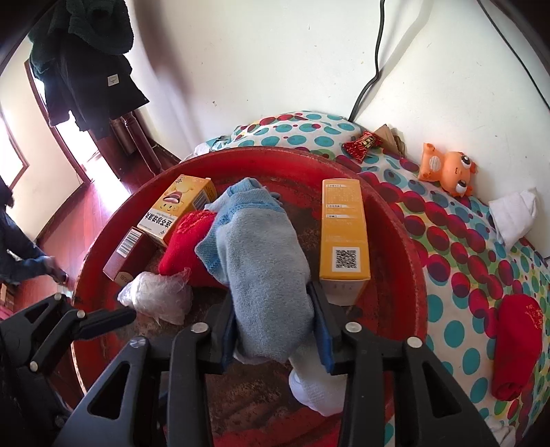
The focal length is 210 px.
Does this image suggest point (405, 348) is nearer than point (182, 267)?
Yes

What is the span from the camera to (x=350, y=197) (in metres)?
0.146

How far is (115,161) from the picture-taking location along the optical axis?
5.097 ft

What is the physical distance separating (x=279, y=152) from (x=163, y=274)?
170mm

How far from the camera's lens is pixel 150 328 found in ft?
0.518

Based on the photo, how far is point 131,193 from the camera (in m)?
1.420

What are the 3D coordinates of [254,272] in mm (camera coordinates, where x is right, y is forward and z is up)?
(-9, 96, -18)

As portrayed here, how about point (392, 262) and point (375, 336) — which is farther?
point (392, 262)

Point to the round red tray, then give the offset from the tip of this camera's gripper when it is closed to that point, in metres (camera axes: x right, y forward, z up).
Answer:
(406, 261), offset (0.091, -0.002, 0.017)

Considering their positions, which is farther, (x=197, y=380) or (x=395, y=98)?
(x=395, y=98)

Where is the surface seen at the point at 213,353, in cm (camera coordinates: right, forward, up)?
(-2.3, 6.8, -4.5)

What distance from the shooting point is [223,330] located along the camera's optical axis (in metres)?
0.078

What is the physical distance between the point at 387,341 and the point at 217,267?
102mm

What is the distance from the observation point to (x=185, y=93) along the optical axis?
2.004 feet

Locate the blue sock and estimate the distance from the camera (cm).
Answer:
(265, 261), 9.9 cm

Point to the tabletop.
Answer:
[457,309]

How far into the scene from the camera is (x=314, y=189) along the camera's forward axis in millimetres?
224

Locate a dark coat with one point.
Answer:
[86, 62]

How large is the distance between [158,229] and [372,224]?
19.9 centimetres

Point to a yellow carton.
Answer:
(344, 230)

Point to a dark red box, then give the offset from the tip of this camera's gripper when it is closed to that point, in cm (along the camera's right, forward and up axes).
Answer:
(127,254), offset (-14.9, 4.7, 1.5)

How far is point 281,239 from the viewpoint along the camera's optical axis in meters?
0.109

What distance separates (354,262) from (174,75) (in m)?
0.874
